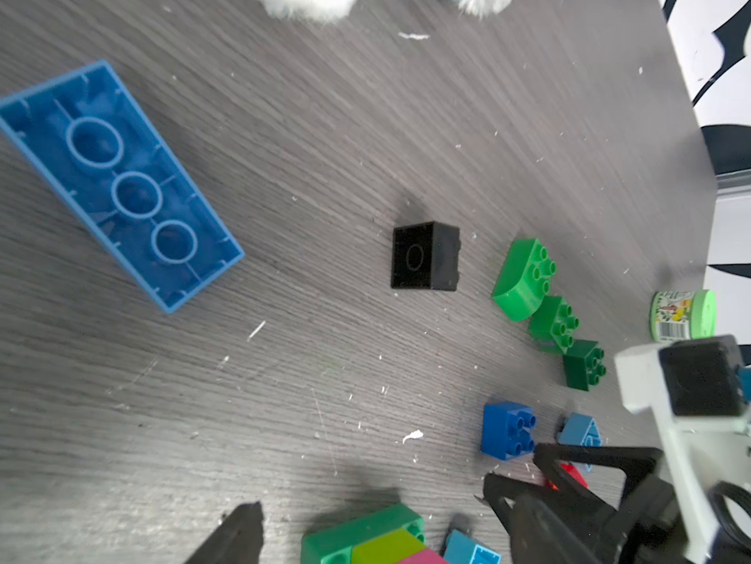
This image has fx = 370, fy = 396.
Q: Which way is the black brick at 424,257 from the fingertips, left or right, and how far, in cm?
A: Approximately 2.1 centimeters right.
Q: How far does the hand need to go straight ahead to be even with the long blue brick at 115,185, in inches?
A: Looks like 2.0 inches.
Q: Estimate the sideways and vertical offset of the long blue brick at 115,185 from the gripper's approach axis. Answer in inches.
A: Go 3.1 inches left and 2.8 inches up.
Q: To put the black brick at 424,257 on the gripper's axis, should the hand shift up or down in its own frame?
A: Move the gripper up.
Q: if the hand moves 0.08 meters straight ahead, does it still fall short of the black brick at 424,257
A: yep
